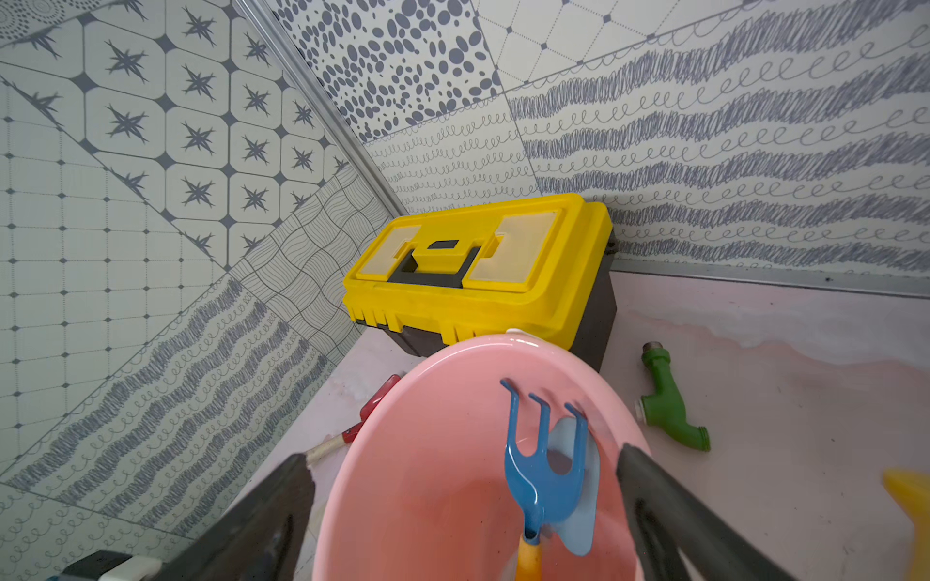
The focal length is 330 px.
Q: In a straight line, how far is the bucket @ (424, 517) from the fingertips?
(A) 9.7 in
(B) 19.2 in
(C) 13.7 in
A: (A)
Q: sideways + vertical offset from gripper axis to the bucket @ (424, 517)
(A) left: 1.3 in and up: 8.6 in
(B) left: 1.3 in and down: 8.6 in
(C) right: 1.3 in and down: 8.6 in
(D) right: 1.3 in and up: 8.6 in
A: (B)
